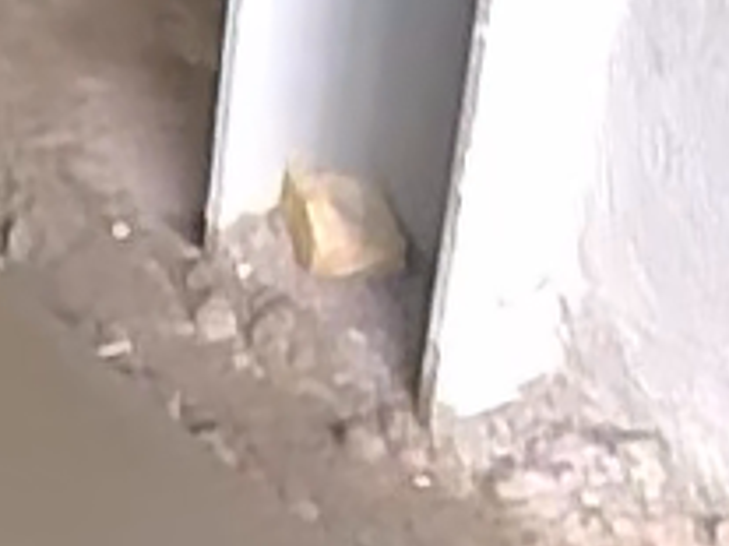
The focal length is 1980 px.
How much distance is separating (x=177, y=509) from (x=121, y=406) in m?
0.115

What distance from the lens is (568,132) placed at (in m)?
1.287

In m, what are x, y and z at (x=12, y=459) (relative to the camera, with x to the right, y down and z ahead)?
(-0.198, 0.105, 1.121)

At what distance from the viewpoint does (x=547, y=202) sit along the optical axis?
1268 millimetres

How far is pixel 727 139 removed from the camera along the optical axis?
1218 mm

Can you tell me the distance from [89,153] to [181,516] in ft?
2.147

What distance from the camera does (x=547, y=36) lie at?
1232mm

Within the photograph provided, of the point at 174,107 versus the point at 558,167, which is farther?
the point at 174,107

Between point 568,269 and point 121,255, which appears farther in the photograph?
point 121,255

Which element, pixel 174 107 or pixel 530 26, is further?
pixel 174 107

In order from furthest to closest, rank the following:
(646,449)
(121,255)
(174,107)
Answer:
1. (174,107)
2. (121,255)
3. (646,449)

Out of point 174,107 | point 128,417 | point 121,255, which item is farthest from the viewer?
point 174,107

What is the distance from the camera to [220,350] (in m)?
1.350

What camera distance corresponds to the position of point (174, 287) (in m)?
1.402

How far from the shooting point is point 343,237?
55.31 inches

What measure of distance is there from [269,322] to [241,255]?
0.255 ft

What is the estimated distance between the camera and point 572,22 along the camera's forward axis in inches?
48.74

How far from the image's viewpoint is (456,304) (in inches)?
47.90

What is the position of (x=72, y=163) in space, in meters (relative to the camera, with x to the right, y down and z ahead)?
(-0.238, -0.089, 1.608)

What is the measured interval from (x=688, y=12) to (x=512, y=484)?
310 millimetres

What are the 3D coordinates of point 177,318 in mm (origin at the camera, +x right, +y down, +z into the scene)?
(-129, 31, 1372)

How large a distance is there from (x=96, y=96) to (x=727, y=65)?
0.707m

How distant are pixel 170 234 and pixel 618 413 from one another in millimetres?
379
